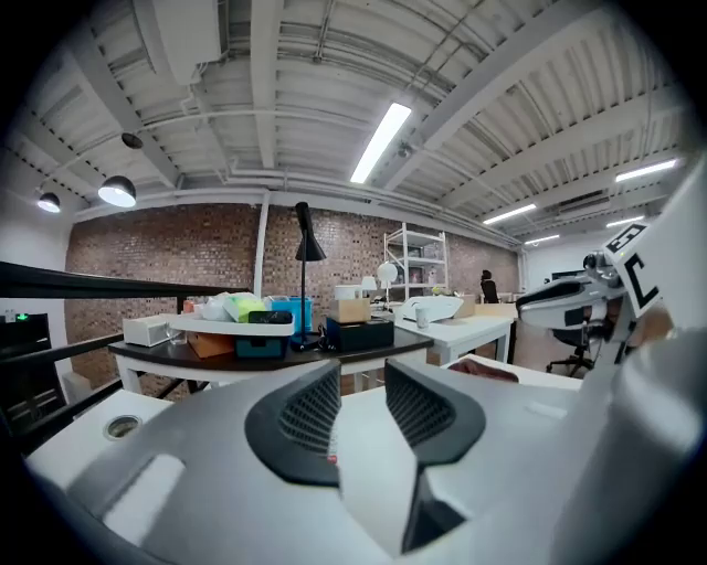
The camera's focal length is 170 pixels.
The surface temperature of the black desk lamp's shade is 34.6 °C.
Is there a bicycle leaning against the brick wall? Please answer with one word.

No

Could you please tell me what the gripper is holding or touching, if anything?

The gripper doesn't appear to be holding anything.

Distance from the spot at pixel (210, 213) to the lamp located at (303, 249)?

approximately 280.8 cm

whats closer to the camera the lamp located at (303, 249) or the spot at pixel (236, 269)

the lamp located at (303, 249)

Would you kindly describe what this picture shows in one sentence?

A robot gripper with two dark ridged fingers is over a white surface in a workshop-like room, with cluttered tables, a black lamp and a brick wall behind it.

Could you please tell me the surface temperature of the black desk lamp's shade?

It is 34.6 °C.

